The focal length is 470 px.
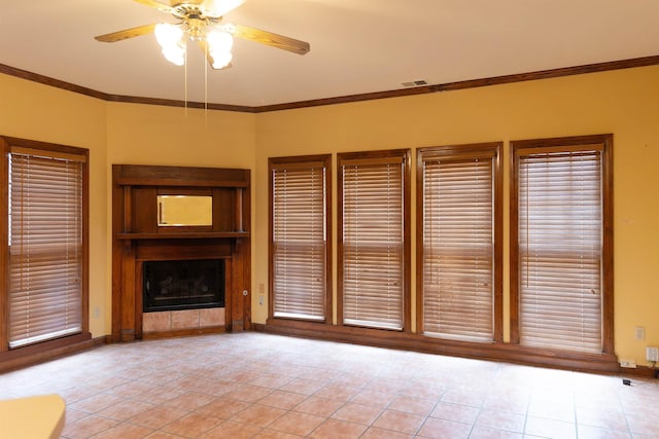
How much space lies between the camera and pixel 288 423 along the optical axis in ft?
10.4

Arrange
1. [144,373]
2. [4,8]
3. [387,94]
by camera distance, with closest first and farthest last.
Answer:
[4,8], [144,373], [387,94]

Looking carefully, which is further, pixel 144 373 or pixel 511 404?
pixel 144 373

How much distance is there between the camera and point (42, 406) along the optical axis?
1316 mm

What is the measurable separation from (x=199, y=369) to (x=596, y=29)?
4.23 m

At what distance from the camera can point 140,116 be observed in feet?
17.3

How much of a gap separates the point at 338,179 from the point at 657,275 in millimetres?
3106

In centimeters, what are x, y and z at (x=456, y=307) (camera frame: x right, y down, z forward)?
(128, 89, 470)

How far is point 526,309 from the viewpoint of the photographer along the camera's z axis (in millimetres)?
4410

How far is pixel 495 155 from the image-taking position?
14.8 feet

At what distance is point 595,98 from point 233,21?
3173 mm

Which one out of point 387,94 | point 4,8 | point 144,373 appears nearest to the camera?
point 4,8

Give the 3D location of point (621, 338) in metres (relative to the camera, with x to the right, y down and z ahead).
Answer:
(2.54, 1.04, 4.07)

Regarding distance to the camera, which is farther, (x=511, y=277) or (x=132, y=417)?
(x=511, y=277)

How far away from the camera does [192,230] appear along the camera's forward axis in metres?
5.40

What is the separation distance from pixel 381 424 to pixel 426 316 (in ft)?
6.09

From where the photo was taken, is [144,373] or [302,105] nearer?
[144,373]

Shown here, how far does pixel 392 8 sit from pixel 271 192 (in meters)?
2.97

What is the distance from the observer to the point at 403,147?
16.2 ft

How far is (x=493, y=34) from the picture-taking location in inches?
137

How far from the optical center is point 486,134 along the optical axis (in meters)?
4.57

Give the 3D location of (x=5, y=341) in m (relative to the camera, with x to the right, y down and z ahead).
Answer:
(-2.88, 1.09, 4.17)

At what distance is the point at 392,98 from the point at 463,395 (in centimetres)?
300
